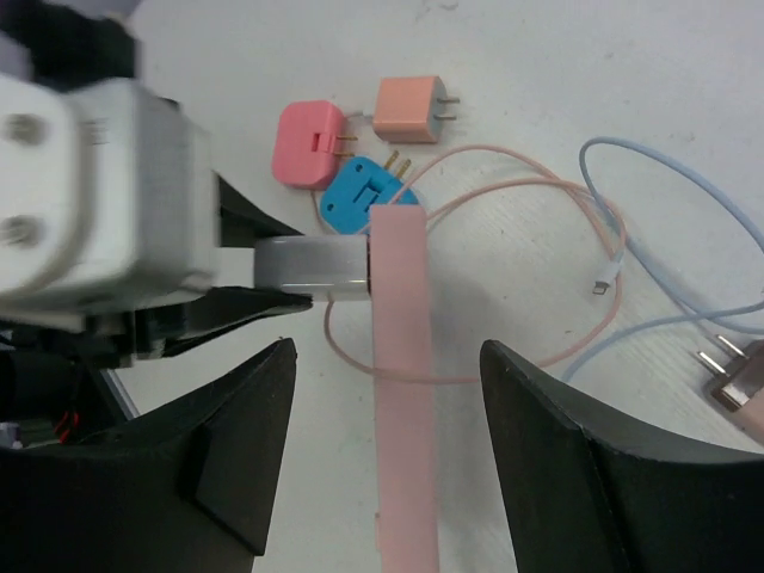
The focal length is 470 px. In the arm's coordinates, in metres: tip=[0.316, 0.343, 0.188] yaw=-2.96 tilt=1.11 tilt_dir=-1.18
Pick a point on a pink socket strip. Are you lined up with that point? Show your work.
Pink socket strip: pixel (407, 519)
Going straight down, the gripper lands at: (491, 367)
Offset right in the picture ≈ -0.023 m
Offset up in the picture ≈ -0.072 m
Picture right, in the arm's axes = (cos(yaw), sin(yaw)) = (cos(-2.96), sin(-2.96)) = (-0.984, -0.181)
Picture up, in the arm's axes = (-sin(yaw), cos(yaw)) = (0.181, -0.984)
Move = offset right * picture right + offset up * picture up = -0.023 * (-0.984, -0.181) + (-0.072) * (0.181, -0.984) = (0.010, 0.075) m
Target = tip + move = (0.316, 0.343) + (0.010, 0.075) = (0.326, 0.418) m
Distance to move = sqrt(0.010^2 + 0.075^2) = 0.076 m
Lined up (within 0.02 m)? 0.076 >= 0.02, so no
